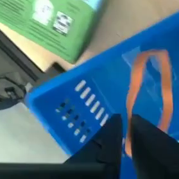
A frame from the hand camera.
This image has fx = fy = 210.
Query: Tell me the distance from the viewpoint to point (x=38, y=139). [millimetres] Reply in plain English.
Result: Point (x=38, y=139) lies at roughly 1286 mm from the camera.
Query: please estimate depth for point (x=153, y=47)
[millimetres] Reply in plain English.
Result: In this image, the depth of point (x=153, y=47) is roughly 143 mm.
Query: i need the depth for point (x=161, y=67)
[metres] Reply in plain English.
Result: Point (x=161, y=67) has a depth from the camera of 0.144 m.
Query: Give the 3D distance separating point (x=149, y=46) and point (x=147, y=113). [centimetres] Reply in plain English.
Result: From point (x=149, y=46) to point (x=147, y=113) it is 5.9 cm.
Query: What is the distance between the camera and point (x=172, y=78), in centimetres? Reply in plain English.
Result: Seen from the camera, point (x=172, y=78) lies at a depth of 15.0 cm.
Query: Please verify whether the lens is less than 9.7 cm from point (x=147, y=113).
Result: no
